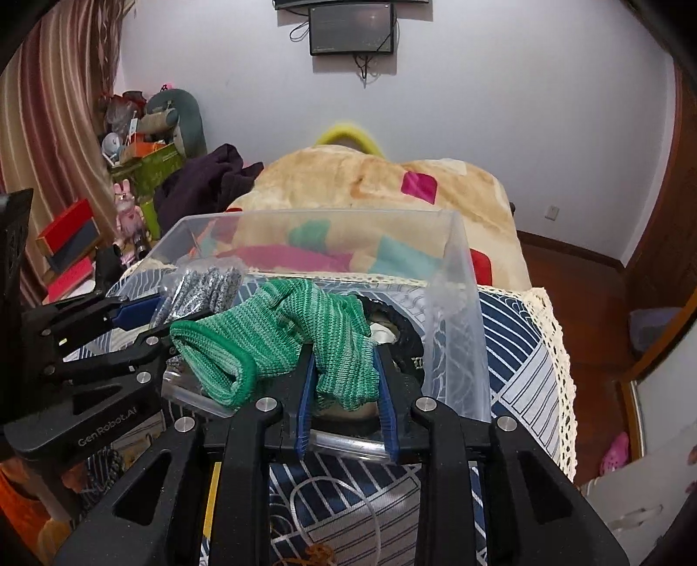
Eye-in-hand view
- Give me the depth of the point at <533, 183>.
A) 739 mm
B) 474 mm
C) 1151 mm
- C
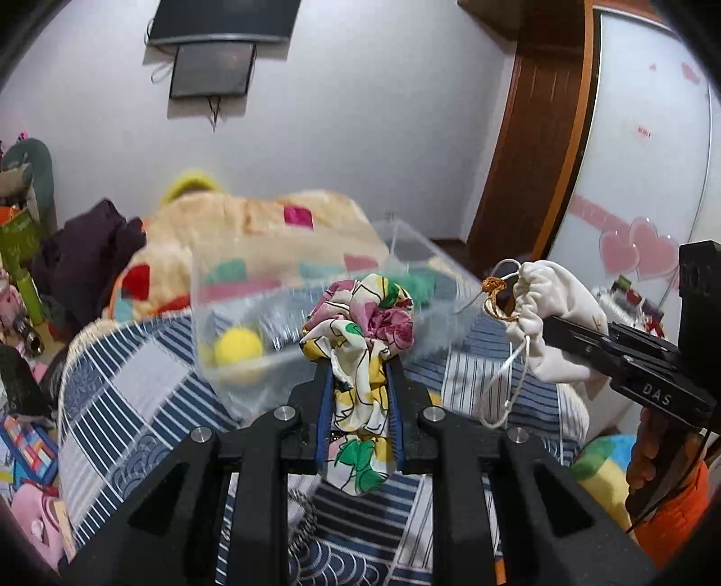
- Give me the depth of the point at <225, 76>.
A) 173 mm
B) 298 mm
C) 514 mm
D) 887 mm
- D
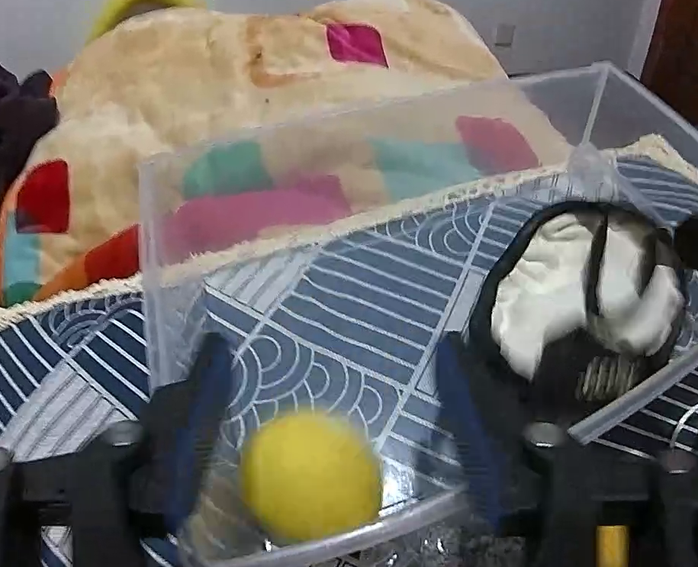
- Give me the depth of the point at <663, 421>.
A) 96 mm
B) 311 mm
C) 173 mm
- C
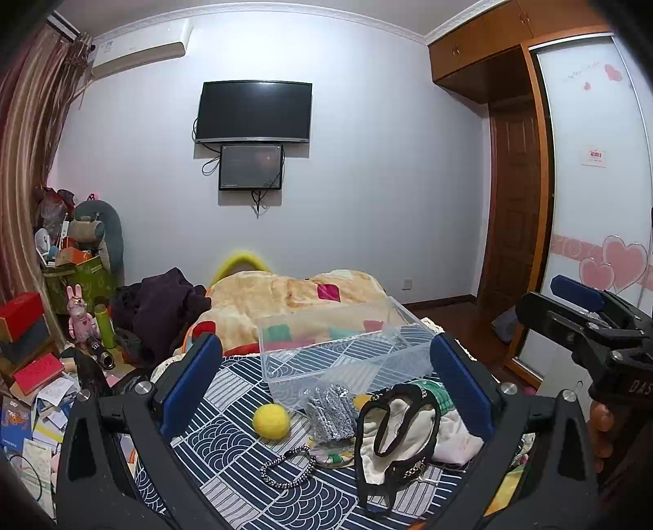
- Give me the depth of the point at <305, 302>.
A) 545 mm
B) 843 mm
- B
